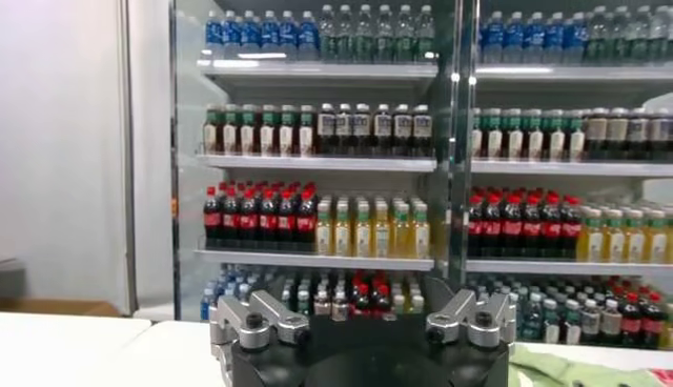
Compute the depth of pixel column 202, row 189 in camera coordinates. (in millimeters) about 1390mm
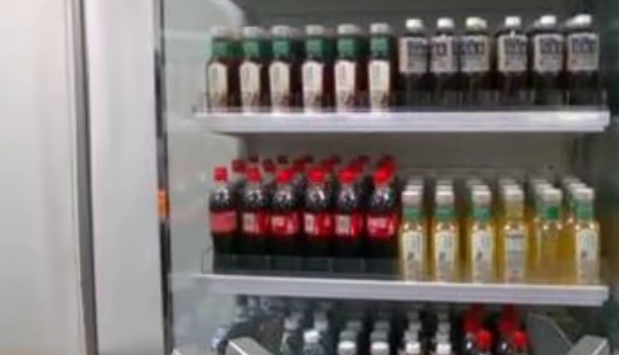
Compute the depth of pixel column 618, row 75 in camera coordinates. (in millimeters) about 1081mm
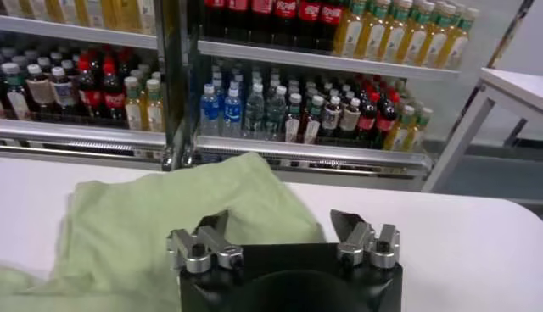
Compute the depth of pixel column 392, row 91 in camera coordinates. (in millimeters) about 974mm
